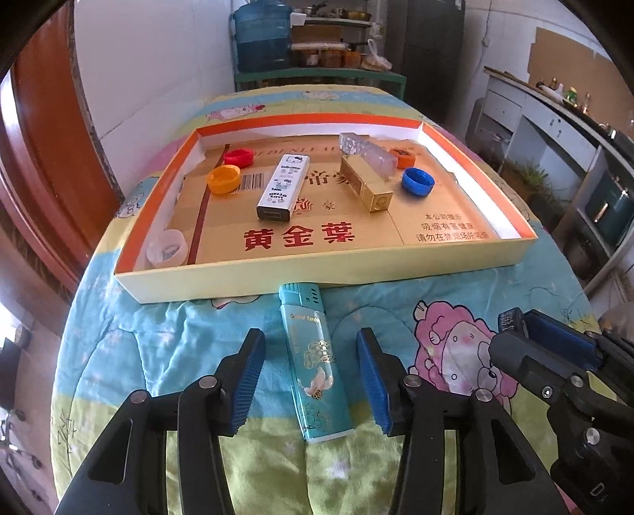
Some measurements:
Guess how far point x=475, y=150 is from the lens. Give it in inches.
48.3 in
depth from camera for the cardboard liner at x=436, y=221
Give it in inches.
7.1 in
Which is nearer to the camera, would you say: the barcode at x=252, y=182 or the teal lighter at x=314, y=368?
the teal lighter
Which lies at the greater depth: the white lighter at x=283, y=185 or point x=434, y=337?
the white lighter at x=283, y=185
